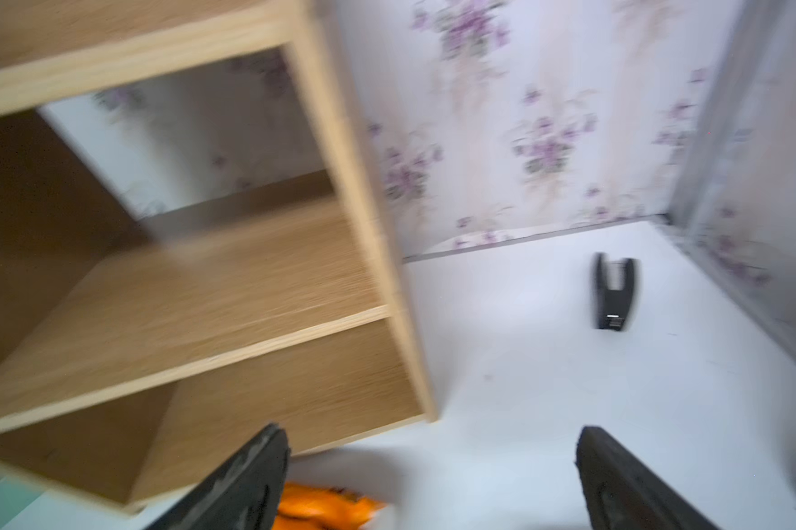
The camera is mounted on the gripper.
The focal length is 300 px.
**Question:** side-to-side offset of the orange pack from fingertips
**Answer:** 77 mm left

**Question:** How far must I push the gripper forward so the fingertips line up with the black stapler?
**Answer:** 252 mm

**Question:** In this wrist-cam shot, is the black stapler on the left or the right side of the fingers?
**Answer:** right

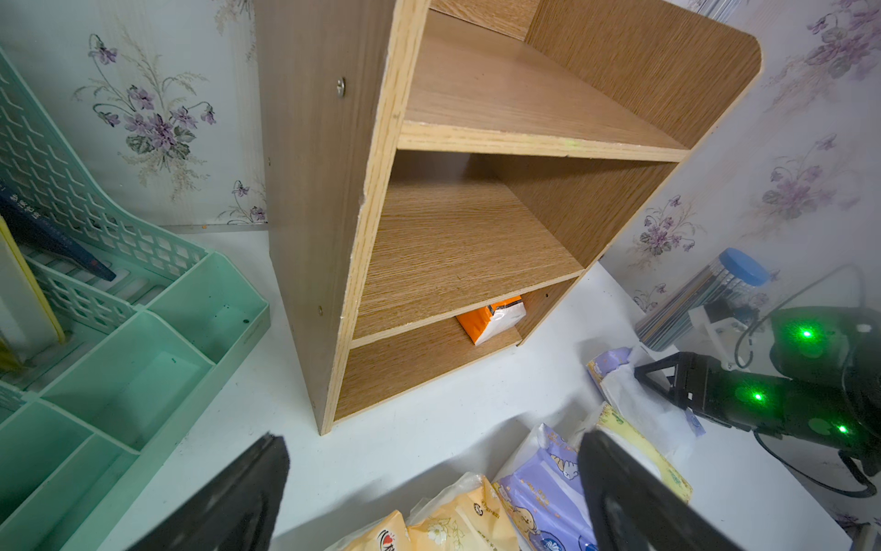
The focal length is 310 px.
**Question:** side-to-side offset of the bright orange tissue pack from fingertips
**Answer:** 76 mm right

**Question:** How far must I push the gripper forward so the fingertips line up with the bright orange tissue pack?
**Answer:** 280 mm

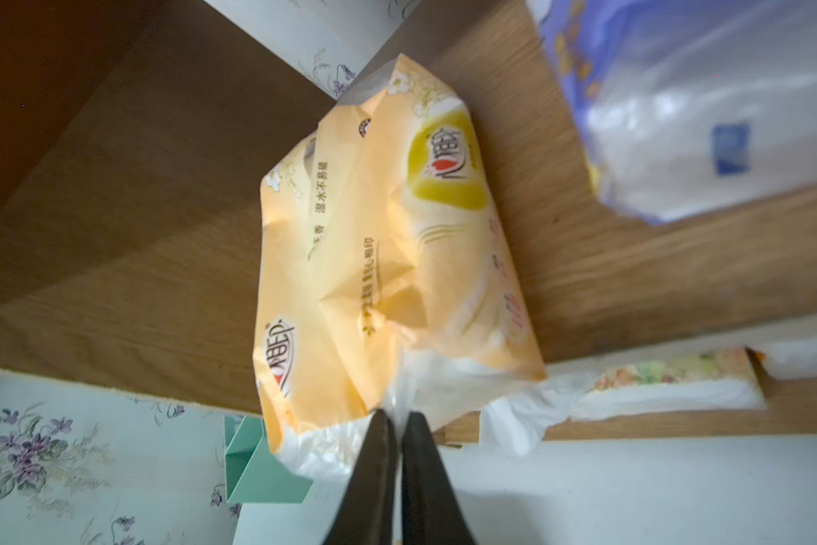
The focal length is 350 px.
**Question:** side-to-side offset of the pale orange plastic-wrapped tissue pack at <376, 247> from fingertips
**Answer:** 5 mm left

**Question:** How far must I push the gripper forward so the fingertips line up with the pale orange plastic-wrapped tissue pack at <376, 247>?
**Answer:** 29 mm

